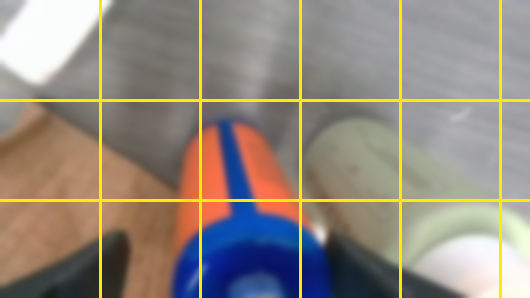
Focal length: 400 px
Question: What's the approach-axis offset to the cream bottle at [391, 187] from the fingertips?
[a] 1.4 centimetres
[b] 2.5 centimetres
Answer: [b] 2.5 centimetres

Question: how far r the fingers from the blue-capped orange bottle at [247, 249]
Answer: 2.8 centimetres.

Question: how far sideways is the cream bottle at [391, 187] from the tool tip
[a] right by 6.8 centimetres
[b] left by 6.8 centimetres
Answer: [a] right by 6.8 centimetres

